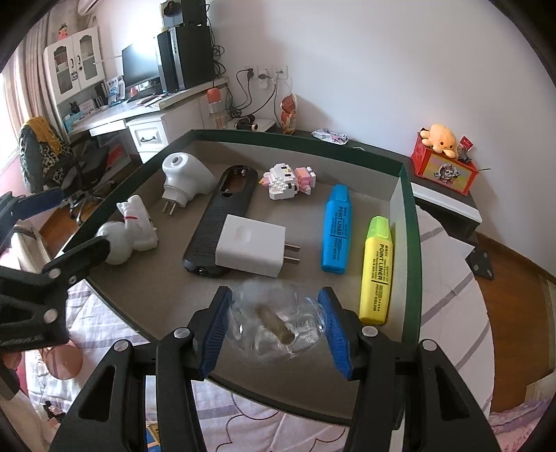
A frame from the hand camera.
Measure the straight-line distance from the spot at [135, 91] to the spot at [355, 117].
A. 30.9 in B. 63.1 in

B. 63.1 in

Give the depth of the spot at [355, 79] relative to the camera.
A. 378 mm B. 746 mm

B. 746 mm

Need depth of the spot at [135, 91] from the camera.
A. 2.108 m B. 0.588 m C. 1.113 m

C. 1.113 m

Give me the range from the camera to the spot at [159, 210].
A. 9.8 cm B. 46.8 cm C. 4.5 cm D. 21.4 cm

D. 21.4 cm

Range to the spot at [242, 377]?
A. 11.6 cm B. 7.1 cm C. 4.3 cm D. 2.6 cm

A. 11.6 cm

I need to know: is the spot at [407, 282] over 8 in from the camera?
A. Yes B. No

B. No

